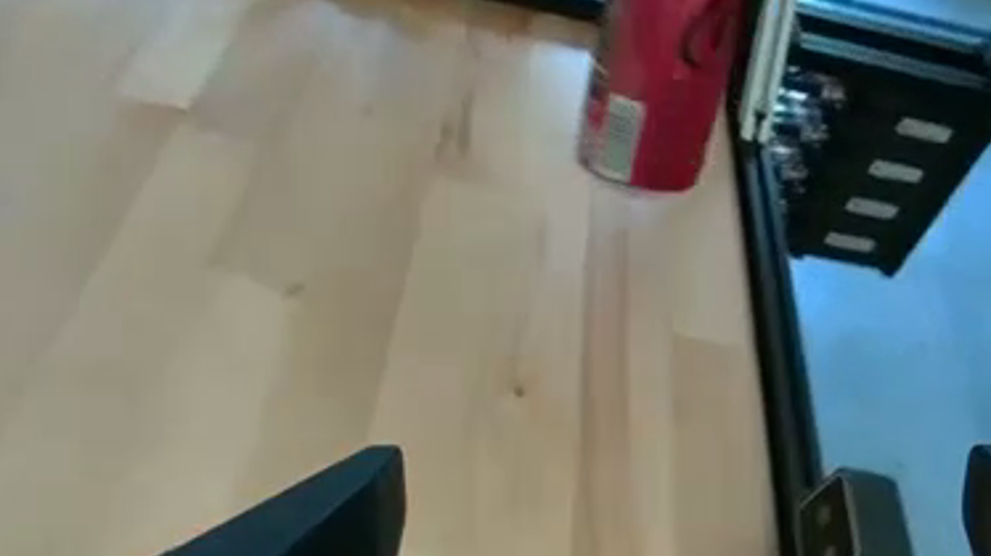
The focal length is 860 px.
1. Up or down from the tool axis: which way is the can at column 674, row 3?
Up
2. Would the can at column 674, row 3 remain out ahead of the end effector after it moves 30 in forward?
No
